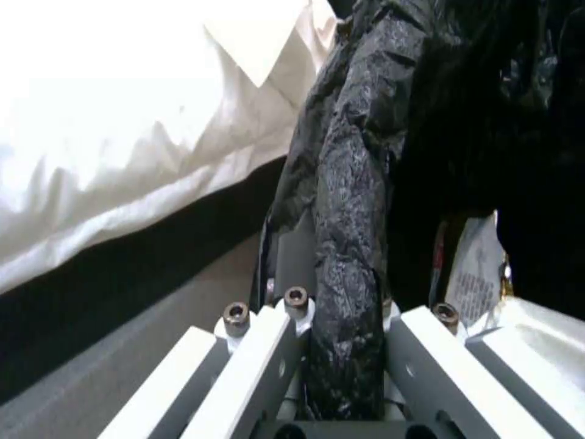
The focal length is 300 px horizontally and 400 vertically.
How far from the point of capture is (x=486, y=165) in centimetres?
20.1

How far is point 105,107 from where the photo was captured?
32.3 cm

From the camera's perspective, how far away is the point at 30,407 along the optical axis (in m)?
0.345

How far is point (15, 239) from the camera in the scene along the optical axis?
0.277 m

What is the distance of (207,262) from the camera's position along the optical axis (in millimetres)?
554

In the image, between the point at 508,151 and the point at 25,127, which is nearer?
the point at 508,151

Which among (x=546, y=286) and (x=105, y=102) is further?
(x=105, y=102)

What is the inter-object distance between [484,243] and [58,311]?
0.449 m

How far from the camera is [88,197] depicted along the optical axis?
32.0 cm

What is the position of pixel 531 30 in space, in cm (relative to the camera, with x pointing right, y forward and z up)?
(12.5, 15.4, 7.5)

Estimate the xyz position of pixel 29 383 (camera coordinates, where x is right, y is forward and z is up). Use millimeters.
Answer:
(-311, 347, -143)

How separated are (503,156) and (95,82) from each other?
381 mm

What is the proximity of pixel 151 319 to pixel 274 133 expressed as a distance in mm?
306

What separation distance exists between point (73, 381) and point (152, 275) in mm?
136

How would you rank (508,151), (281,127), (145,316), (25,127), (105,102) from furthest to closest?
1. (281,127)
2. (145,316)
3. (105,102)
4. (25,127)
5. (508,151)

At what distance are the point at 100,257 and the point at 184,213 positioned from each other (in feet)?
0.416

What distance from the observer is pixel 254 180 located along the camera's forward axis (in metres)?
0.601

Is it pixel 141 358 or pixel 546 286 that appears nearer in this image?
pixel 546 286

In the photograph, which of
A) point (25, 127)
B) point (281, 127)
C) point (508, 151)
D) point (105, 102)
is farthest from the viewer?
point (281, 127)

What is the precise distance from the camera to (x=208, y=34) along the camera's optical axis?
41.8 cm

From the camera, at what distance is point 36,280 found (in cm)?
32.8

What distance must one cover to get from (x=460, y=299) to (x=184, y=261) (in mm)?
422

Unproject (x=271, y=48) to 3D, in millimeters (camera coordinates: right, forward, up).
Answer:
(-28, 374, 164)
